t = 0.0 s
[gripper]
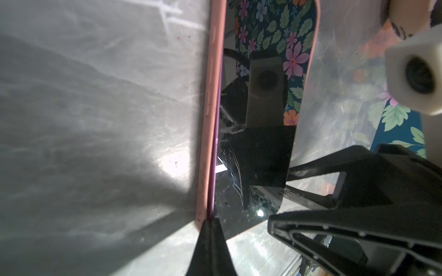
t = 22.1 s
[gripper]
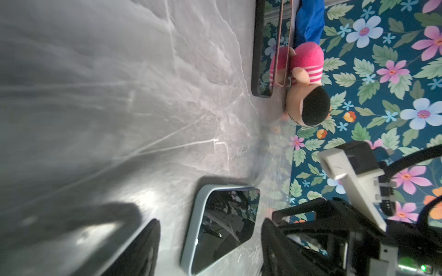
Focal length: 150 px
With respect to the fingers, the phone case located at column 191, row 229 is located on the left.
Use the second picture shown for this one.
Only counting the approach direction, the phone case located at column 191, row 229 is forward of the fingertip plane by 2.6 centimetres.
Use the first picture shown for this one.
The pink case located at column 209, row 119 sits 6.2 centimetres from the gripper's fingertips.
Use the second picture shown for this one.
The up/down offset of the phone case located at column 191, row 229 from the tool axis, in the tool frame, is 3.7 centimetres down.
